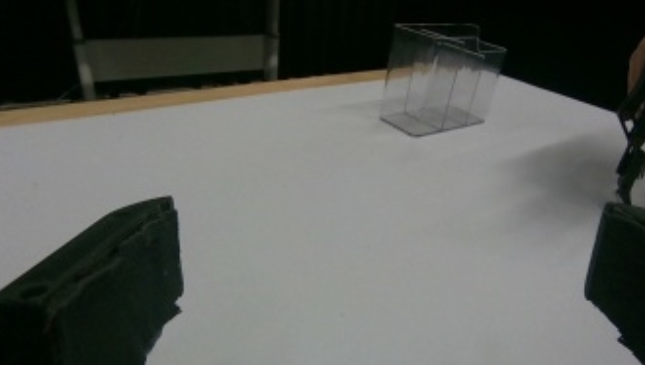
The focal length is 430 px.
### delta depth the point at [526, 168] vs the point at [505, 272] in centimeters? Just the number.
14.4

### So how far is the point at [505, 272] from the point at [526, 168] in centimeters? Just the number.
18.1

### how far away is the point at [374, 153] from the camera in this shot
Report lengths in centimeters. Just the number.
40.4

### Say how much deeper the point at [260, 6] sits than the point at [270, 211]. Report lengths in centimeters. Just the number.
205.6

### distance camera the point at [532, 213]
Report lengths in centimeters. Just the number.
33.1

